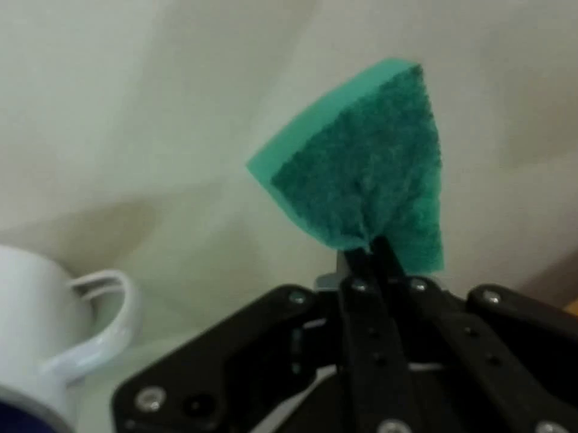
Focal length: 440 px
Compared to 1 inch, is the teal-green sponge wider?
Yes.
What is the depth value of the teal-green sponge? Use inches. Digits only.
6
